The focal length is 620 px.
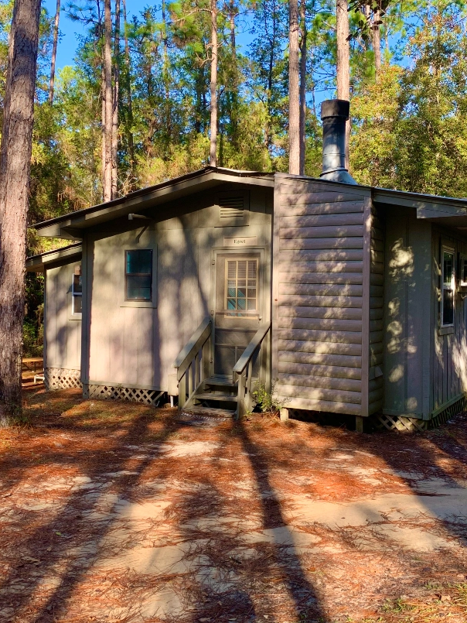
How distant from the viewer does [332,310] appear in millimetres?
8378

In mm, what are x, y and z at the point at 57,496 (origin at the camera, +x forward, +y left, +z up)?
(5346, 1514, -1590)

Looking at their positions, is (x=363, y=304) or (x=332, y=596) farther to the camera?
(x=363, y=304)

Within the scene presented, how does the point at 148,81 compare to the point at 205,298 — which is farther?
the point at 148,81

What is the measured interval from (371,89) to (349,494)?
15.3 m

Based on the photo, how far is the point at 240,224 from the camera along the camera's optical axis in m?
9.71

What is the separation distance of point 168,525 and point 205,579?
0.98m

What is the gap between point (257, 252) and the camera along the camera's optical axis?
959cm

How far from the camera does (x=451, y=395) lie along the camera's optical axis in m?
9.54

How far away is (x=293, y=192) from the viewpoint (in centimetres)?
874

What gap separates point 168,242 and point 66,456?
4606 millimetres

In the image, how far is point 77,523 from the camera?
470 cm

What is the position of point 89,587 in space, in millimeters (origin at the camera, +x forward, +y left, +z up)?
(3643, 844, -1609)

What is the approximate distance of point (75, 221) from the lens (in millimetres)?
10675

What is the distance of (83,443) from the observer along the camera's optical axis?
7500mm

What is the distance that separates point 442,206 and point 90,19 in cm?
2309

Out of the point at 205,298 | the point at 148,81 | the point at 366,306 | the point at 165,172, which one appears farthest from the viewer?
the point at 148,81

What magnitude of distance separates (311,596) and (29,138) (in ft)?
21.3

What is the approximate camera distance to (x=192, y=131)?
2686cm

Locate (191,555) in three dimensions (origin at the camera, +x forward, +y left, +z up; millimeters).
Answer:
(4112, 278, -1607)

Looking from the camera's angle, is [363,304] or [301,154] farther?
[301,154]

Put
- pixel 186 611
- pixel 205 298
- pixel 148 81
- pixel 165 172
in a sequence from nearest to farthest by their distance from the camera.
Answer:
pixel 186 611, pixel 205 298, pixel 165 172, pixel 148 81

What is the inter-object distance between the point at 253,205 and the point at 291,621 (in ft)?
23.4
